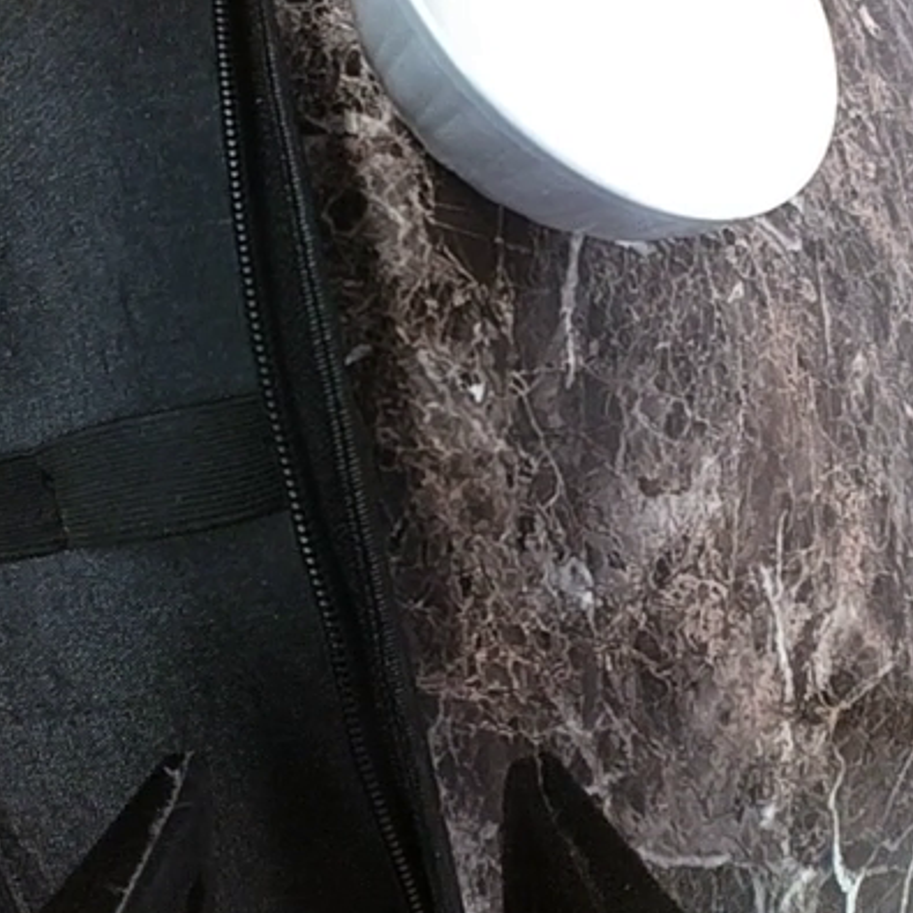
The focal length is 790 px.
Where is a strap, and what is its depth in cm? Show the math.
Position in the image: (186, 470)
Opposite edges: (74, 433), (95, 546)
Apparent span = √((95 - 74)² + (546 - 433)²) = 115 px
Actual span ≈ 2.0 cm
Distance from the camera = focal length × actual span / apparent span = 790 × 2.0 / 115 = 13.7 cm
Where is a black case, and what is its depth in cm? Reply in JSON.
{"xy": [47, 590], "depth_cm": 13.2}
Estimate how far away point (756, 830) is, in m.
0.205
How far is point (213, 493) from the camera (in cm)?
13.0
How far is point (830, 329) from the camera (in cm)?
23.3
